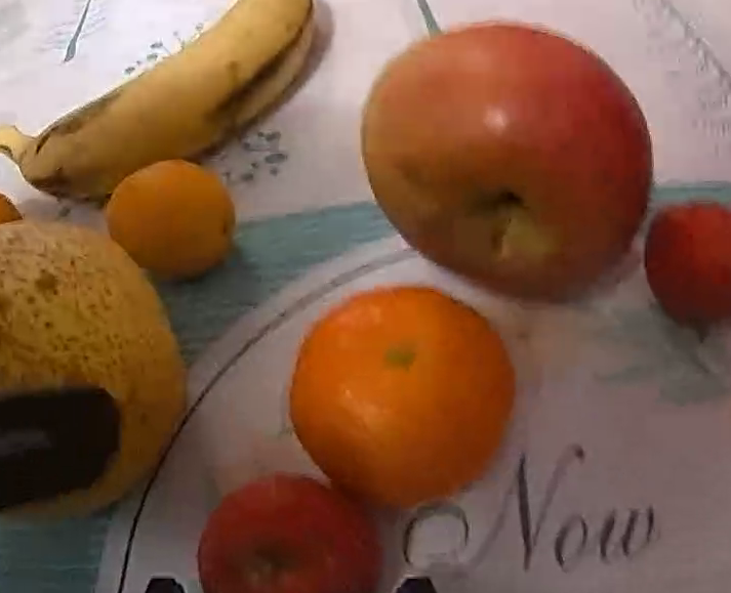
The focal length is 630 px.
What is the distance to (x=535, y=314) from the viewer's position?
0.513ft

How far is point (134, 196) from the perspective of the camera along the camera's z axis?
16.0 cm

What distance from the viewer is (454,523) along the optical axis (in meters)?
0.129

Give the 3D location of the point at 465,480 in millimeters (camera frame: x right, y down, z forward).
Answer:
(20, 35, 118)

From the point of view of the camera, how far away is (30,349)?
104mm

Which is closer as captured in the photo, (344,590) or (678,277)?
(344,590)

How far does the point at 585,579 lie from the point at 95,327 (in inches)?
4.50

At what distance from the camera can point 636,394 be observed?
0.464 feet

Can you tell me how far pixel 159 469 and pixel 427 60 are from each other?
0.377 feet

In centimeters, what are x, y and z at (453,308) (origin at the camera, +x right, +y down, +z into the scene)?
(1.7, 0.2, 12.2)

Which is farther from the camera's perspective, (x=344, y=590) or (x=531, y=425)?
(x=531, y=425)

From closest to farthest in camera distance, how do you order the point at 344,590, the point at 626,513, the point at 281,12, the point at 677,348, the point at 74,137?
the point at 344,590 < the point at 626,513 < the point at 677,348 < the point at 74,137 < the point at 281,12

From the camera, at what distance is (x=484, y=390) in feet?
0.377

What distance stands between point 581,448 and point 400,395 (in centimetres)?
5.3

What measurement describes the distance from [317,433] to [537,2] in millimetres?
214

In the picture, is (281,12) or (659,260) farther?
(281,12)

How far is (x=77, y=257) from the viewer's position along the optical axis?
120 millimetres

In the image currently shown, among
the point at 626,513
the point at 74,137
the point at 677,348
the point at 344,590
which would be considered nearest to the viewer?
the point at 344,590

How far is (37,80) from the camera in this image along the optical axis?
263mm

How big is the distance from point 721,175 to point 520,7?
0.111 m

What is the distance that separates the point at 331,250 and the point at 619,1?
0.184m

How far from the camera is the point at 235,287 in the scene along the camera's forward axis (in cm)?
17.2

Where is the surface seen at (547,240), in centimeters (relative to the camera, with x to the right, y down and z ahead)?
(3.8, -1.3, 12.8)
